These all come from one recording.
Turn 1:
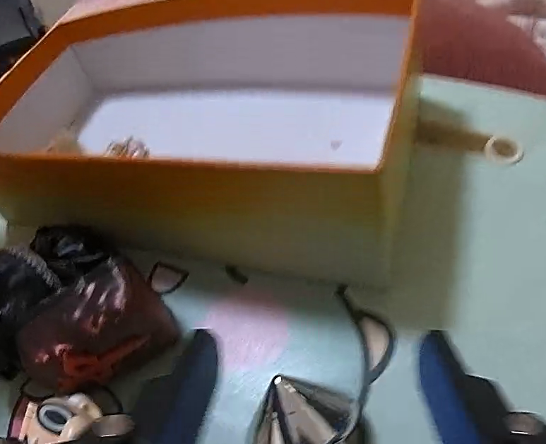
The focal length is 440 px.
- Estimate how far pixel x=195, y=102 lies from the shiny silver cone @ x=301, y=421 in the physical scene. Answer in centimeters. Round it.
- 20 centimeters
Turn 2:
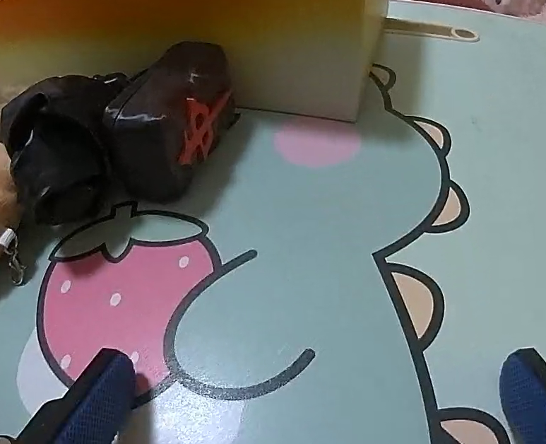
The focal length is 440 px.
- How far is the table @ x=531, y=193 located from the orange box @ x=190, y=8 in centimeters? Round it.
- 16 centimeters
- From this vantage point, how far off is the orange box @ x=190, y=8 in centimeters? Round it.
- 17 centimeters
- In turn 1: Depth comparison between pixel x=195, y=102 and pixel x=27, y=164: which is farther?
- pixel x=195, y=102
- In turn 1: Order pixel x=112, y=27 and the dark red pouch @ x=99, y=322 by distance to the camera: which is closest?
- the dark red pouch @ x=99, y=322
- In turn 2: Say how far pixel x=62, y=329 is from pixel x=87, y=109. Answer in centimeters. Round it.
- 8 centimeters
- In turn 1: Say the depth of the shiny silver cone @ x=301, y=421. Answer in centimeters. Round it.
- 11 centimeters
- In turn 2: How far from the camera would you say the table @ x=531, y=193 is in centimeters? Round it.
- 15 centimeters
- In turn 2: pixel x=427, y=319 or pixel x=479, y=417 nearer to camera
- pixel x=479, y=417
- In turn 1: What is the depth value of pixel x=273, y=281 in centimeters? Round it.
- 17 centimeters
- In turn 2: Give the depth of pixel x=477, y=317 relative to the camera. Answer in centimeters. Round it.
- 12 centimeters
